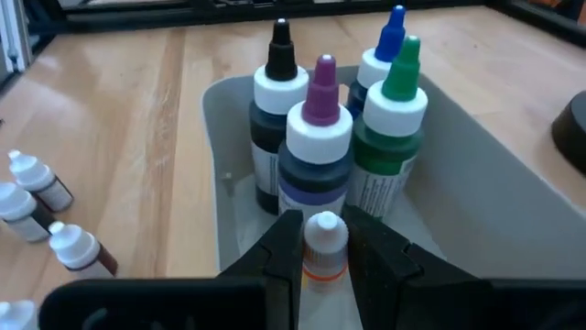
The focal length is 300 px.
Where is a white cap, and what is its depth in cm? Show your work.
Position in the image: (391, 117)
Endpoints: (364, 104), (423, 116)
Apparent size = sqrt((423 - 364)^2 + (116 - 104)^2) = 60 px
True size ≈ 2.6 cm
Depth = focal length * true size / apparent size = 300 * 2.6 / 60 = 13.0 cm
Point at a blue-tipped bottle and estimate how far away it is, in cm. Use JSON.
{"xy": [379, 56], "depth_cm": 15.6}
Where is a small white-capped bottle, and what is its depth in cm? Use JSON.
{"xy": [35, 177], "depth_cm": 18.4}
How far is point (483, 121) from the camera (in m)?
0.29
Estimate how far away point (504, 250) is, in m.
0.14
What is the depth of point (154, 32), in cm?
43.6
